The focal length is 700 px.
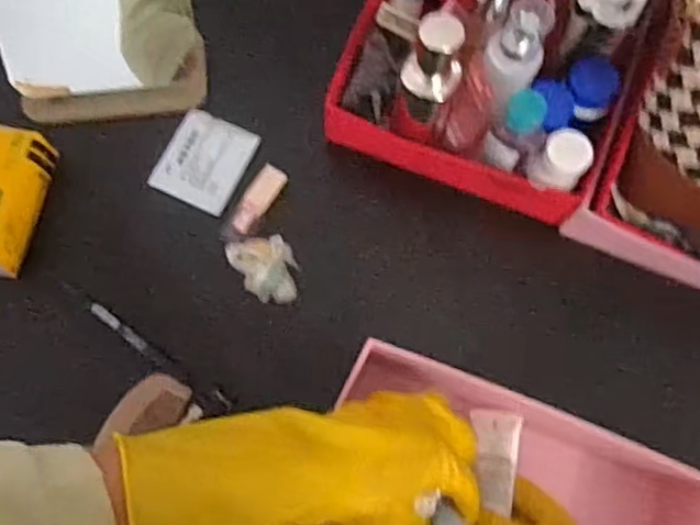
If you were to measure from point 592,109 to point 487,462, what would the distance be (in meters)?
0.298

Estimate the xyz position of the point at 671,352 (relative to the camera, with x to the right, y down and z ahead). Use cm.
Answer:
(31.0, 8.5, 69.7)

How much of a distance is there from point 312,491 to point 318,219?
0.452 meters

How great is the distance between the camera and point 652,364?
71.2 cm

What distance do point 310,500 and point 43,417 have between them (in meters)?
0.354

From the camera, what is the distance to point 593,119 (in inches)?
23.02

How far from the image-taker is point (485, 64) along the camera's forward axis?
1.745 ft

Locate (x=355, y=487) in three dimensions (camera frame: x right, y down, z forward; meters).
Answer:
(0.002, 0.125, 0.400)

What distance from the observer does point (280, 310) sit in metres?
0.800

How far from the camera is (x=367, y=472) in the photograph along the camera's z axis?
1.323 feet

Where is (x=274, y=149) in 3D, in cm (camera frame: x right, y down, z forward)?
(-9.1, -13.4, 81.0)

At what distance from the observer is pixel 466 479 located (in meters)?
0.447

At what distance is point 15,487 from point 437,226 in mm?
562

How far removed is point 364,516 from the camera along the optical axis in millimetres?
406

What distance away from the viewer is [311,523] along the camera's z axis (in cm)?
38.8

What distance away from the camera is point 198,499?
36.3 centimetres
